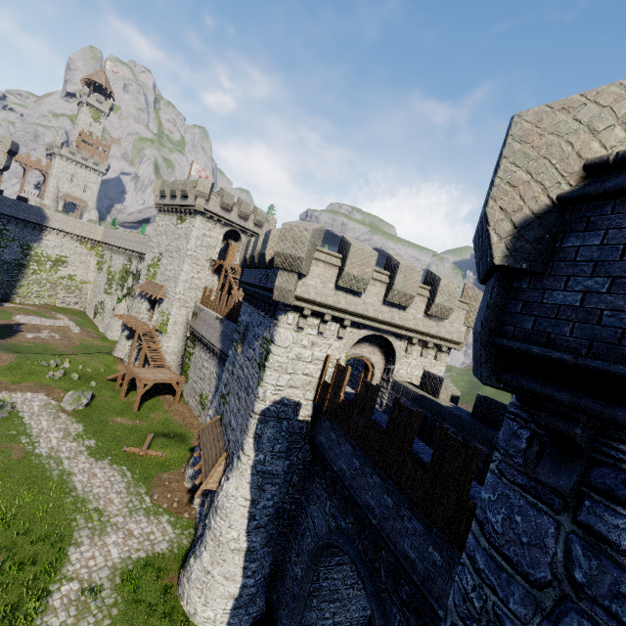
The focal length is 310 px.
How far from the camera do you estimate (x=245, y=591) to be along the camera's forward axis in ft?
44.1

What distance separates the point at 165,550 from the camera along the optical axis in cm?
1605

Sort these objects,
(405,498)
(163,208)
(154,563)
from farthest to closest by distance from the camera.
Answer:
1. (163,208)
2. (154,563)
3. (405,498)

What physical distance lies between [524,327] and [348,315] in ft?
34.6

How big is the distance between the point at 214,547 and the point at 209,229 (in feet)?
99.3

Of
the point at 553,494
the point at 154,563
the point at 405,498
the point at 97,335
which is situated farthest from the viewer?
the point at 97,335

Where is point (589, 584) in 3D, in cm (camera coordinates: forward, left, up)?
(288, -254, -250)

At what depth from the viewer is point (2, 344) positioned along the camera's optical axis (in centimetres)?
3403

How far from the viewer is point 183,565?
14844 millimetres

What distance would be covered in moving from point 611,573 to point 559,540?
0.41m

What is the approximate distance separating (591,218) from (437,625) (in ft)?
28.8

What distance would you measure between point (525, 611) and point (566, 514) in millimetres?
1145

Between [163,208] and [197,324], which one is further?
[163,208]

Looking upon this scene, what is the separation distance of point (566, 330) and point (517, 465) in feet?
5.60

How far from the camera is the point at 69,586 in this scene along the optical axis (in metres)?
13.2

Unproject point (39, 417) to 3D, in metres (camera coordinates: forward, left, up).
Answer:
(24.14, 21.09, -8.03)

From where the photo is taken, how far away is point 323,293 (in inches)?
522

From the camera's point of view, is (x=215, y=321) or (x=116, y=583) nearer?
(x=116, y=583)

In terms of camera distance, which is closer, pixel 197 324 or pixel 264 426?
pixel 264 426

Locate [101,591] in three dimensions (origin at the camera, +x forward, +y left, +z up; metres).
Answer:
(13.32, 9.01, -11.84)

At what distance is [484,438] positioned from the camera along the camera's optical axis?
10703 mm

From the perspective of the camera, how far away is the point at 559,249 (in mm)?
3354

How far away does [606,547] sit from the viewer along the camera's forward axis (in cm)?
284
